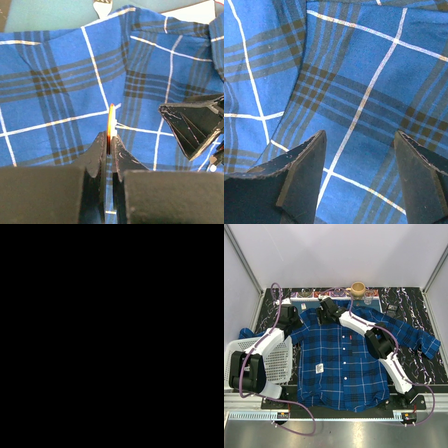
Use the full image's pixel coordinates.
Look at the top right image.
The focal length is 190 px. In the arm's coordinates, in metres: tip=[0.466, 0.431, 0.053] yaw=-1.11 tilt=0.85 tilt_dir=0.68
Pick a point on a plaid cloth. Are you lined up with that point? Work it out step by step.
Plaid cloth: at (365, 79)
Where the gripper would land, going straight down: (362, 133)
Gap right in the image ≈ 0.003 m
Gap up in the image ≈ 0.044 m
Image right, in the arm's axes = (cos(yaw), sin(yaw)) = (cos(-1.11), sin(-1.11)) = (0.445, -0.896)
Image up, in the arm's axes = (-sin(yaw), cos(yaw)) = (0.896, 0.445)
Move = gap right × image right + gap up × image up = 0.003 × (0.445, -0.896) + 0.044 × (0.896, 0.445) = (0.041, 0.017) m
Goal = tip + move = (0.466, 0.431) + (0.041, 0.017) = (0.507, 0.448) m
Distance to move = √(0.041² + 0.017²) = 0.044 m
Lined up (within 0.02 m)? 0.044 ≥ 0.02, so no
